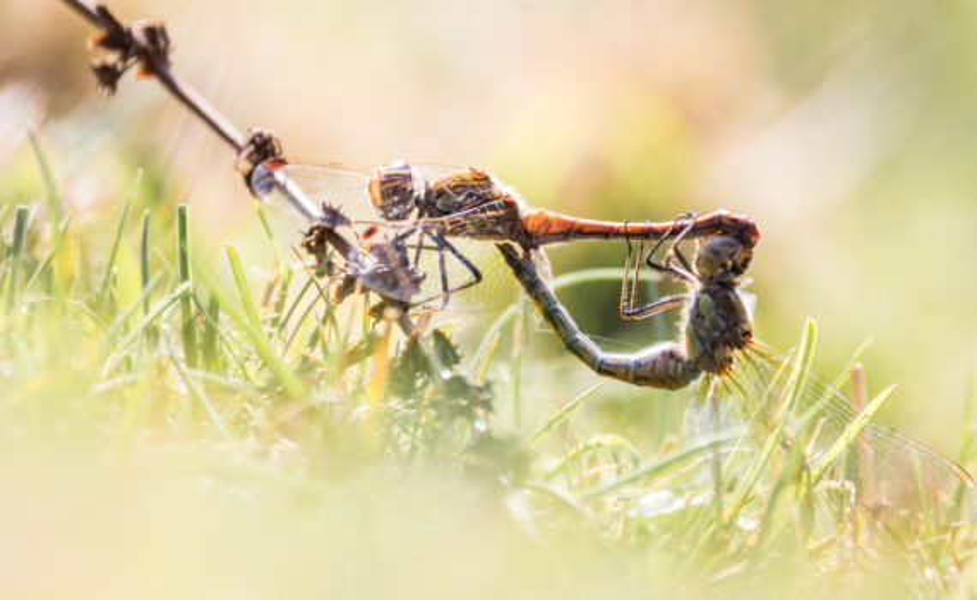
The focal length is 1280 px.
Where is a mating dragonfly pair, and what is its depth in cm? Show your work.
Pixel: (487, 210)
Edge pixels: (266, 163), (971, 482)
Apparent size = sqrt((971 - 266)**2 + (482 - 163)**2) = 774 px
Actual size ~ 7.9 cm
Distance = focal length * actual size / apparent size = 1280 * 7.9 / 774 = 13.1 cm
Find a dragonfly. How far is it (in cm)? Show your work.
Pixel: (446, 223)
Edge pixels: (251, 186), (751, 247)
Apparent size = sqrt((751 - 251)**2 + (247 - 186)**2) = 504 px
Actual size ~ 5.1 cm
Distance = focal length * actual size / apparent size = 1280 * 5.1 / 504 = 13.0 cm
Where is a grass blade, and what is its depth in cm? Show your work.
Pixel: (185, 278)
Edge pixels: (180, 204), (191, 367)
Apparent size = sqrt((191 - 180)**2 + (367 - 204)**2) = 163 px
Actual size ~ 1.5 cm
Distance = focal length * actual size / apparent size = 1280 * 1.5 / 163 = 11.8 cm
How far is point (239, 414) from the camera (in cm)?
11.4
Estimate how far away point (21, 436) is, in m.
0.10
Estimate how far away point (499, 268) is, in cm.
13.4
